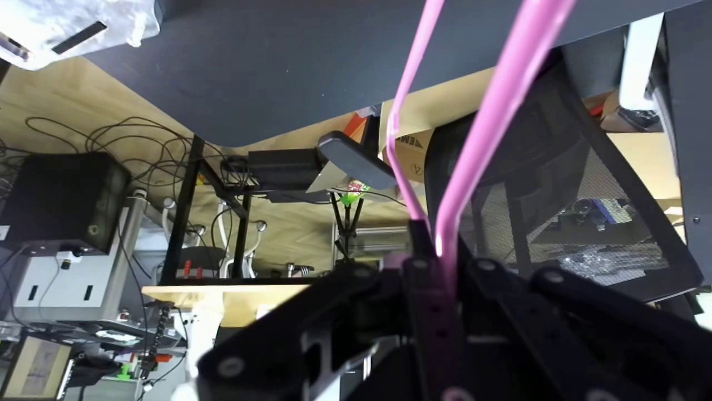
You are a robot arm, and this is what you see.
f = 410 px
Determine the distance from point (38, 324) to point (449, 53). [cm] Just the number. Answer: 264.0
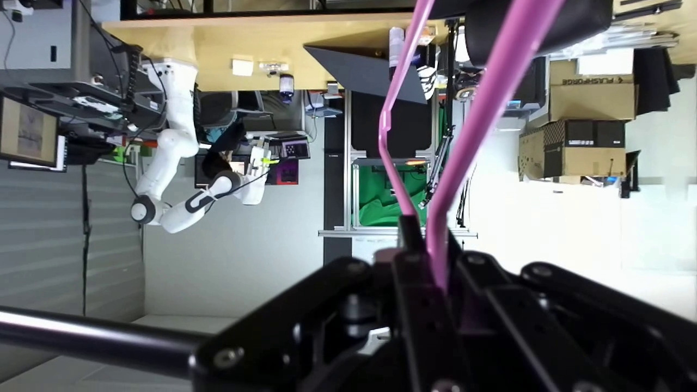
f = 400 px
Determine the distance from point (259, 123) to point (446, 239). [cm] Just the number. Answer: 405.0
